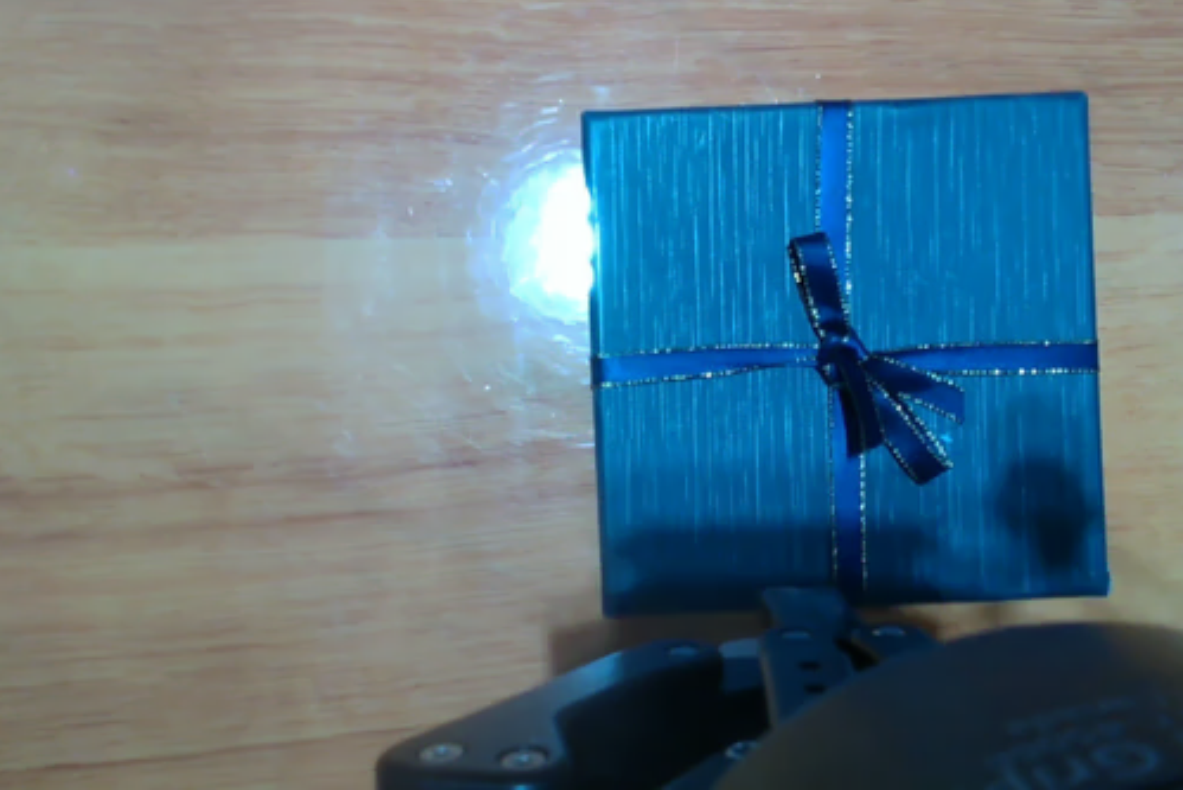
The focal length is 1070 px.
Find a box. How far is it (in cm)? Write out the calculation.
Pixel: (845, 304)
Edges: (592, 364), (1094, 343)
Span in the image = sqrt((1094 - 592)**2 + (364 - 343)**2) = 502 px
Actual span ~ 14.8 cm
Distance = focal length * actual span / span in the image = 1070 * 14.8 / 502 = 31.5 cm
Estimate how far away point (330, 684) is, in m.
0.39
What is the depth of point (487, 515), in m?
0.39
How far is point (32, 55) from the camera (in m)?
0.39
